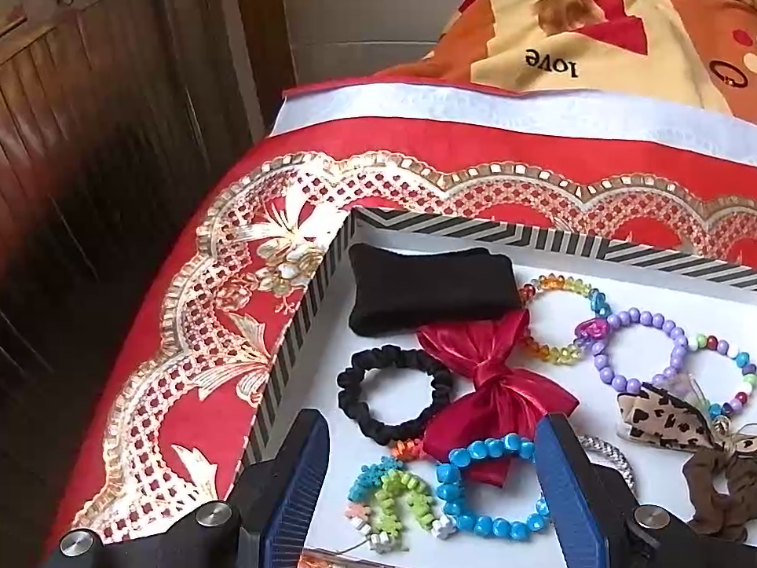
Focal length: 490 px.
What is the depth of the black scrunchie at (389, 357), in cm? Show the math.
Physical size ~ 5.8 cm
Opposite edges: (359, 427), (424, 351)
Size in pixels = sqrt((424 - 359)**2 + (427 - 351)**2) = 100 px
Distance from the camera = focal length * physical size / size in pixels = 490 * 5.8 / 100 = 28.4 cm
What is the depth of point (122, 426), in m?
0.257
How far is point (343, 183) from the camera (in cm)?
37.2
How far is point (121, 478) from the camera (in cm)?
23.6
